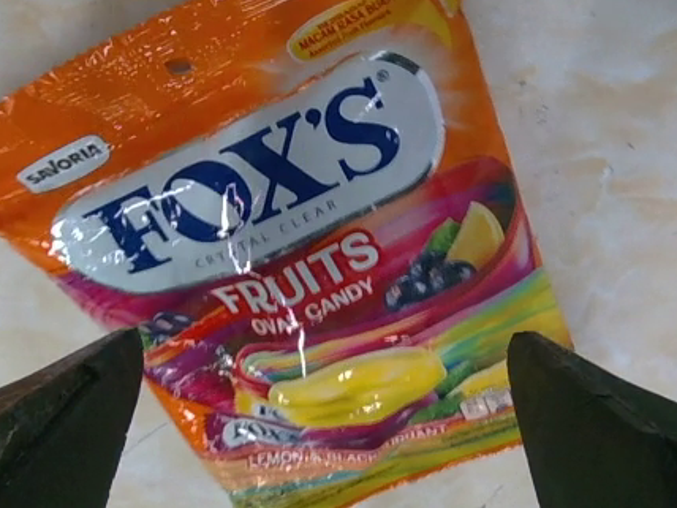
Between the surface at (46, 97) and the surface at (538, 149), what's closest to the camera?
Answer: the surface at (46, 97)
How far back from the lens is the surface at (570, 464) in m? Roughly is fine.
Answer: 0.11 meters
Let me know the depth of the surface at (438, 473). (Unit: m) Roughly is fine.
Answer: 0.25 meters
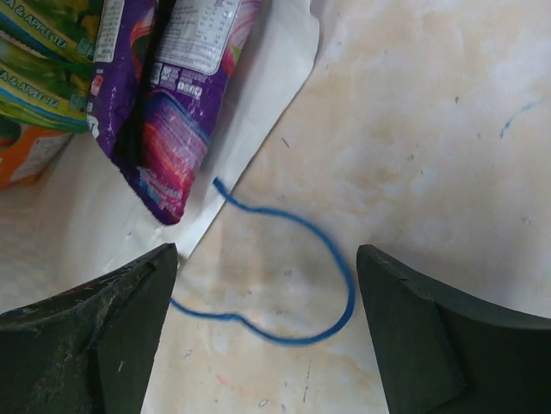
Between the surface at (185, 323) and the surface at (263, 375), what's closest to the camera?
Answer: the surface at (263, 375)
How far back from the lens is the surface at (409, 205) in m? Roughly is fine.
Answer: 0.14 meters
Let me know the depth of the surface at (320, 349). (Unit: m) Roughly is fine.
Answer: 0.16 meters
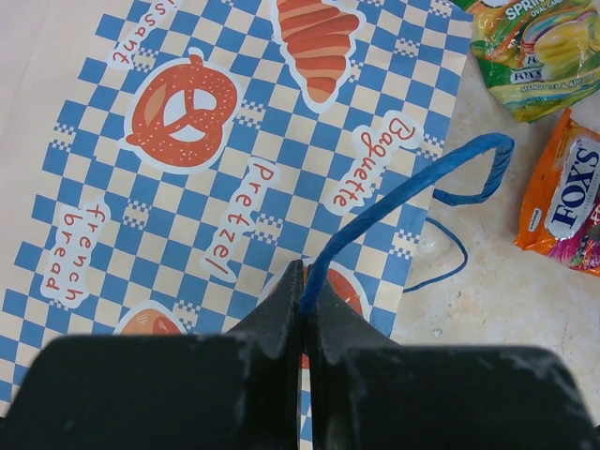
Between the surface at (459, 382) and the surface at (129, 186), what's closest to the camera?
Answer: the surface at (459, 382)
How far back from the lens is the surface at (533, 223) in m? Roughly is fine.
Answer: 0.35 meters
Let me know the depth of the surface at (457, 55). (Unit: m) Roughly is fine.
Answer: 0.17 meters
